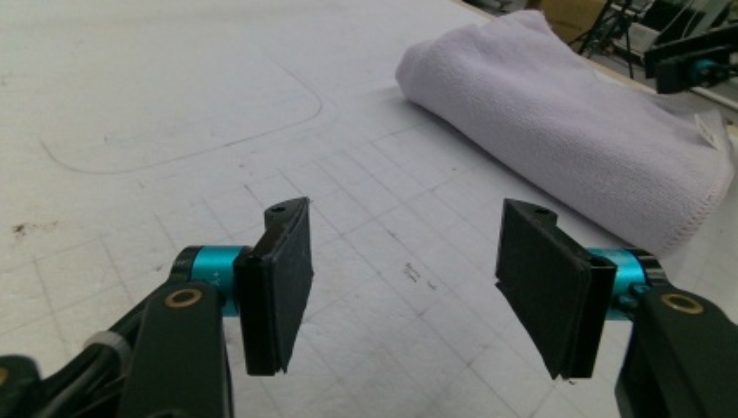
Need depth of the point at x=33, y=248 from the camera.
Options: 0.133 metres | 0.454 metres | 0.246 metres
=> 0.133 metres
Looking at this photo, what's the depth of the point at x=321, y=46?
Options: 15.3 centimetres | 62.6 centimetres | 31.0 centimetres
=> 31.0 centimetres
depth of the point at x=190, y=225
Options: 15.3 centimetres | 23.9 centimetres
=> 15.3 centimetres
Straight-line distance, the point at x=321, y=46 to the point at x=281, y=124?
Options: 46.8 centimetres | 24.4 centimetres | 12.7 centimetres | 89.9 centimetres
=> 12.7 centimetres
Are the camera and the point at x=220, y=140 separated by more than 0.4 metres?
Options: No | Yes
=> No
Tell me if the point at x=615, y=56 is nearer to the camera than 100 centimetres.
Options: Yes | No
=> No
